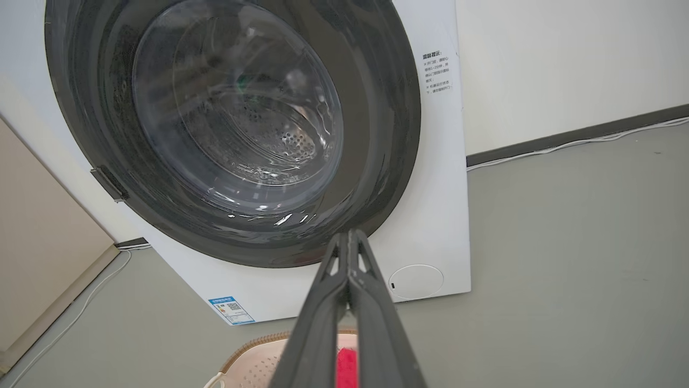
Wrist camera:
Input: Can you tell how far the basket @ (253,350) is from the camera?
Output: 18.9 in
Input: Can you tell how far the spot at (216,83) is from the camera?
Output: 14.8 in
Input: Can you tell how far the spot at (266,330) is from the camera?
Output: 24.8 in
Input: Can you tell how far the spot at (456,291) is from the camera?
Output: 22.0 in
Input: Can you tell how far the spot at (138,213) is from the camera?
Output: 17.3 in
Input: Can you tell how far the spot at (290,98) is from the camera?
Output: 14.7 in
